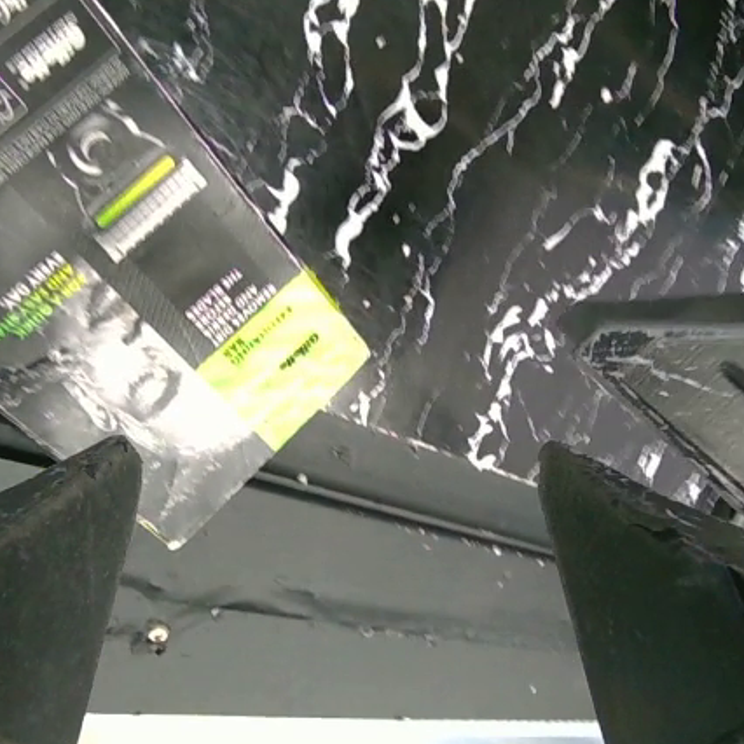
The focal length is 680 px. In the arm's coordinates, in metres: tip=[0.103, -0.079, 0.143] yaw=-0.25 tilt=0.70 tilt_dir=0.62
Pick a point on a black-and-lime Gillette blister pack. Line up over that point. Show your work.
Black-and-lime Gillette blister pack: pixel (9, 194)
Where the gripper would land: (217, 351)
Gap right in the picture: about -0.055 m
Gap up in the picture: about 0.052 m
Picture right, in the arm's axes = (cos(yaw), sin(yaw)) = (cos(-0.25), sin(-0.25)) = (0.969, -0.247)
Picture up, in the arm's axes = (-sin(yaw), cos(yaw)) = (0.247, 0.969)
Move = gap right * picture right + gap up * picture up = -0.055 * (0.969, -0.247) + 0.052 * (0.247, 0.969) = (-0.040, 0.064) m
Target = tip + move = (0.103, -0.079) + (-0.040, 0.064) = (0.063, -0.015) m
Distance to move = sqrt((-0.040)^2 + 0.064^2) = 0.075 m
Lined up to begin with (within 0.02 m)? 0.075 >= 0.02, so no
